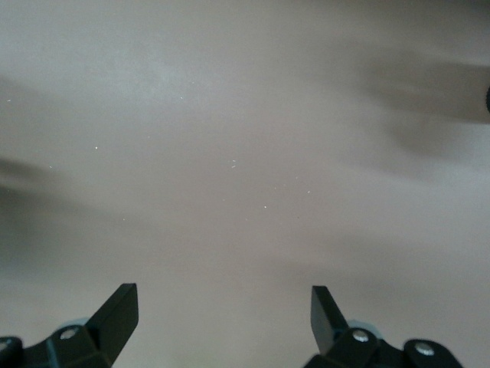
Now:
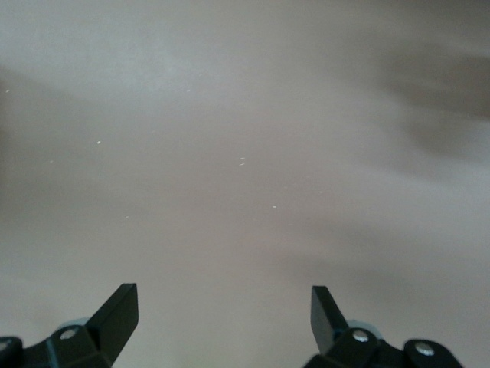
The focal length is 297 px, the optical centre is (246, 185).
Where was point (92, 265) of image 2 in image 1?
[89, 267]
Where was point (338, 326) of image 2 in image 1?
on the gripper
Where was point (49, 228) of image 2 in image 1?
[48, 232]
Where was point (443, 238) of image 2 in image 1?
[427, 234]
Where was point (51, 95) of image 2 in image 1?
[51, 104]
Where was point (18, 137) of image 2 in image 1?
[19, 144]
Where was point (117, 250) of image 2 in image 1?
[114, 252]
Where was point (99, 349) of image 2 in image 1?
on the gripper
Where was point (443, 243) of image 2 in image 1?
[428, 239]
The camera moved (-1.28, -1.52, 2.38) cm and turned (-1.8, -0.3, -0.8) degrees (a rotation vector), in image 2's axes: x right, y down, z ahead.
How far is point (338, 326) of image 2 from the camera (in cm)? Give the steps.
Same point in image 1: it moves with the camera, so can't triangulate
Depth by eye ≈ 11.4 cm
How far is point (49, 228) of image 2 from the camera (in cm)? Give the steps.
Same point in image 1: (48, 232)
Lens distortion: small
Without the rotation = (48, 232) rotated by (1.8, 0.3, 0.8) degrees = (51, 220)
Disparity in y = 220 − 228 = -8 px, too small to triangulate
Depth by eye ≈ 58.3 cm
